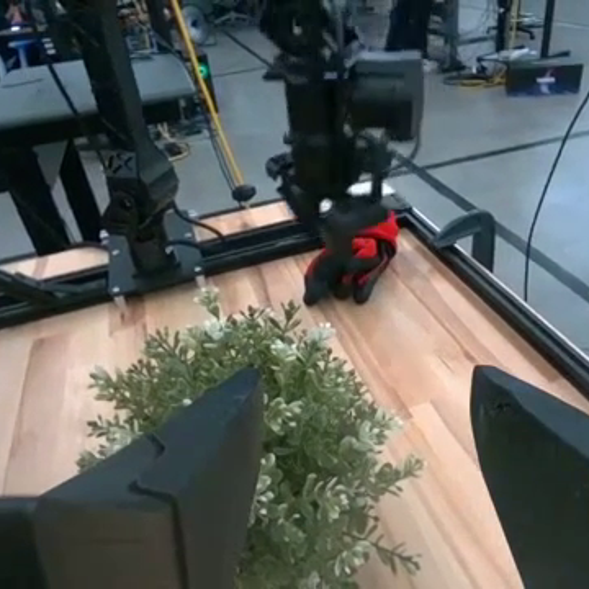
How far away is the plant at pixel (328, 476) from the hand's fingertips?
I estimate 6.7 inches.

